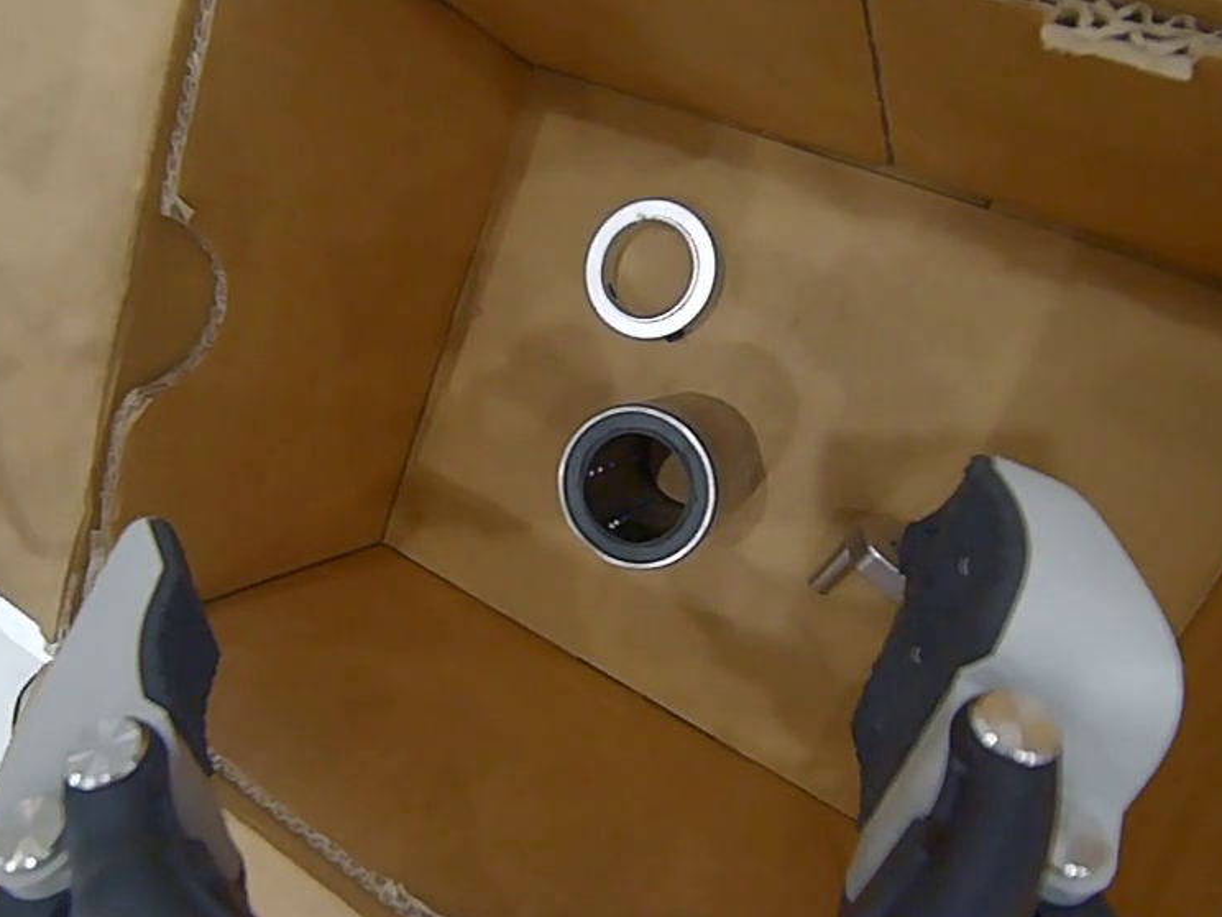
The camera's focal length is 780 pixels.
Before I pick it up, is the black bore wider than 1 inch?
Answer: yes
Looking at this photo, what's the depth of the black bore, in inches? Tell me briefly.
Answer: Somewhere near 10.7 inches.
